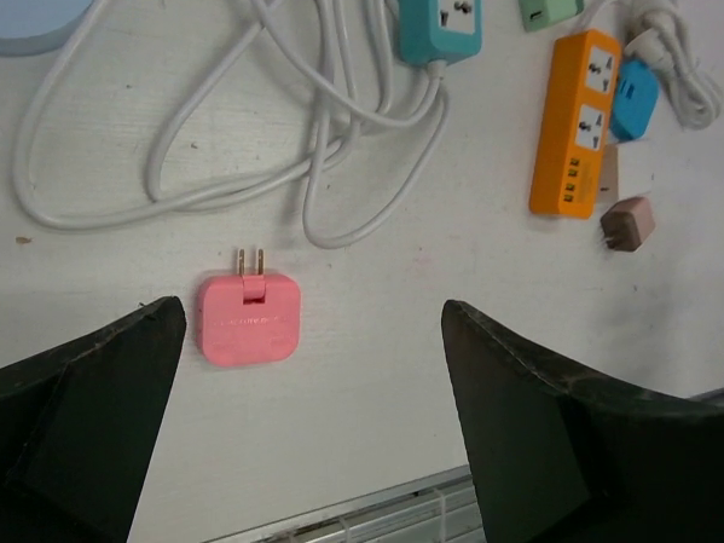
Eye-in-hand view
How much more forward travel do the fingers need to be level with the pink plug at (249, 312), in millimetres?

Roughly 81mm.

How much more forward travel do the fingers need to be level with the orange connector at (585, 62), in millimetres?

Roughly 299mm.

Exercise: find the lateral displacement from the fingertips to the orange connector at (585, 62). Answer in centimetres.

Right 22.1cm.

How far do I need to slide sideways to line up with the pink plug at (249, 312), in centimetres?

Left 4.5cm.

